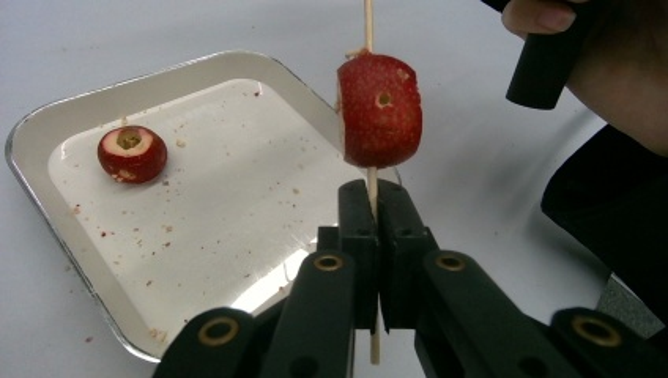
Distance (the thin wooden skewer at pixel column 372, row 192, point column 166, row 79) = 17 centimeters
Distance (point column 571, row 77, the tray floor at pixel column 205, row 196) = 19 centimeters
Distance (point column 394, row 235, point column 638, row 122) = 16 centimeters
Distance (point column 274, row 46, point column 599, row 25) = 21 centimeters
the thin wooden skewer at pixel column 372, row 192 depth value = 9 centimeters
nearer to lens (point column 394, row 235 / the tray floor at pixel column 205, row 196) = Point column 394, row 235
